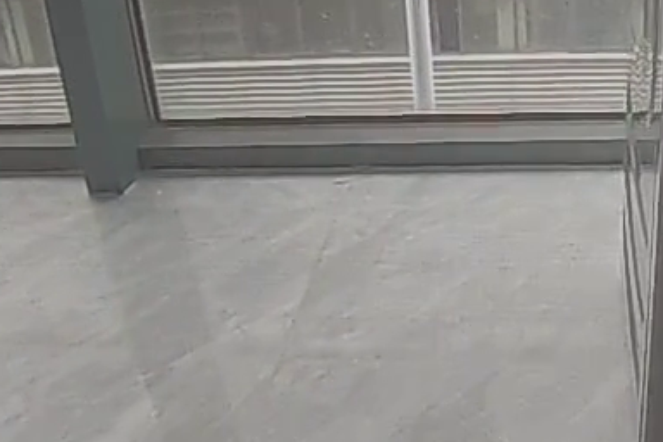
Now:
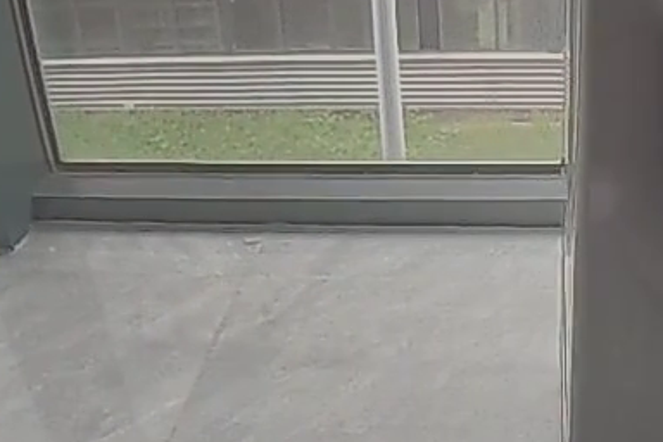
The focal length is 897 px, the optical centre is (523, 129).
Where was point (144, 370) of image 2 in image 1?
[258, 280]
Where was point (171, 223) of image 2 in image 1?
[264, 168]
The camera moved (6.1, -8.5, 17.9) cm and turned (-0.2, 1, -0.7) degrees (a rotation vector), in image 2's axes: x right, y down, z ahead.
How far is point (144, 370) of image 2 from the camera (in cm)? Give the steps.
Match in image 1: (258, 280)
Lens distortion: too large to triangulate
Depth ≈ 95.4 cm
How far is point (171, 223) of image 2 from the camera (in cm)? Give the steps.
Match in image 1: (264, 168)
Lens distortion: too large to triangulate
Depth ≈ 124.4 cm
